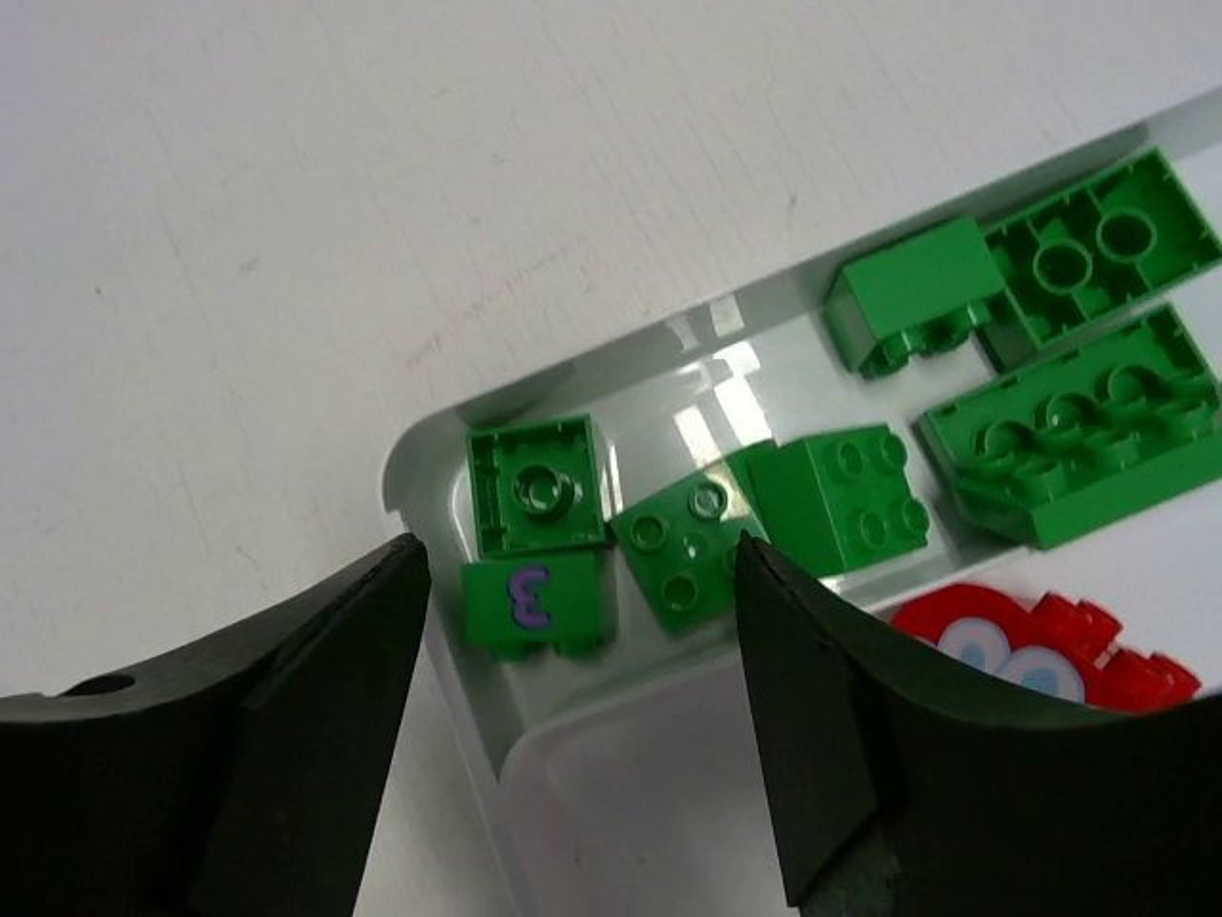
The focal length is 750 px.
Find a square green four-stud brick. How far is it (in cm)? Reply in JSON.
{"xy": [524, 602], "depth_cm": 17.3}
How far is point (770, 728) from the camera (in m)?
0.12
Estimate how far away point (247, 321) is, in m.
0.23
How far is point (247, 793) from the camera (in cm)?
7.7
